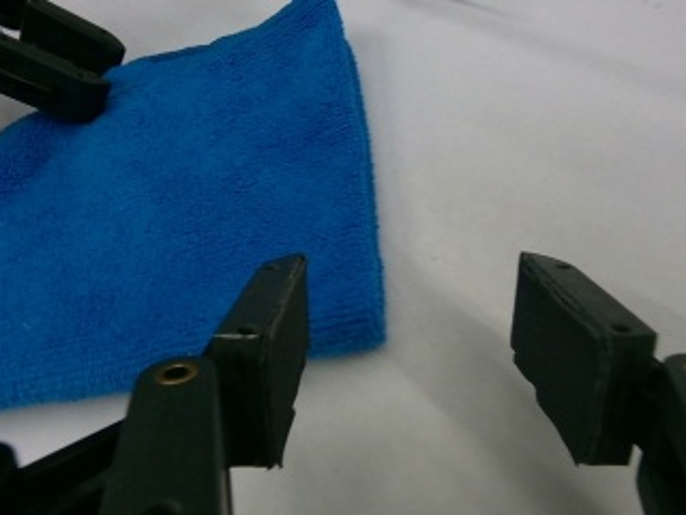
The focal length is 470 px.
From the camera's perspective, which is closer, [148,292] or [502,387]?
[502,387]

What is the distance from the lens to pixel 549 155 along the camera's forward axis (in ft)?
0.518

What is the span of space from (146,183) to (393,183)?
100 millimetres

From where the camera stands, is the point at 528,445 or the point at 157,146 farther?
the point at 157,146

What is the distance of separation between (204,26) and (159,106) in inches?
2.81

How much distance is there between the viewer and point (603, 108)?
163 mm

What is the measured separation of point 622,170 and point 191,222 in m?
0.151

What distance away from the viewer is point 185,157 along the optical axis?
0.636 feet

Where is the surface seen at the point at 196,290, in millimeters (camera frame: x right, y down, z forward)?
(-47, 11, 155)

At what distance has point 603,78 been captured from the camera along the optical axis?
0.171 m

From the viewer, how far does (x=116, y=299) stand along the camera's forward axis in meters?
0.164

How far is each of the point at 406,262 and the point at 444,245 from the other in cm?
1.4

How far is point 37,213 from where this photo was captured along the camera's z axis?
19.6cm

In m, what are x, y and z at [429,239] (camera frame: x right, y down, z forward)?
(0.029, -0.006, 0.152)

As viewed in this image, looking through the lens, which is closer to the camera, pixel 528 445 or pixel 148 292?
pixel 528 445

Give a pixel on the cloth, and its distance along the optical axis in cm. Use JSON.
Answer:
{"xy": [163, 215], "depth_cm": 18.0}

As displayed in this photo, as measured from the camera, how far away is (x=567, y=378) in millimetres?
77

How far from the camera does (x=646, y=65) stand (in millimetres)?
169
